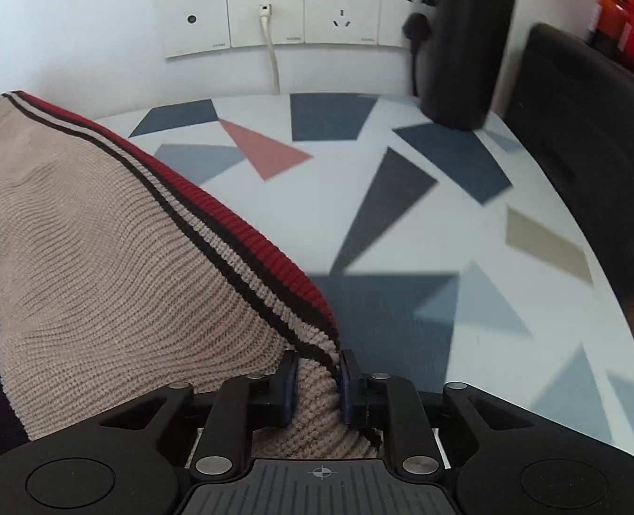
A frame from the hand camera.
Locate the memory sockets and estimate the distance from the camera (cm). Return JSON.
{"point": null, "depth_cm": null}
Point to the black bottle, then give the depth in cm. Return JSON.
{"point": [469, 36], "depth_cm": 27.6}
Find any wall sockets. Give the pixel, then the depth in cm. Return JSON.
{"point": [288, 12], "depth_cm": 33.0}
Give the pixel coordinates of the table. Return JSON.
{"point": [429, 243]}
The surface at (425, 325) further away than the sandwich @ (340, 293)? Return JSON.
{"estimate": null}
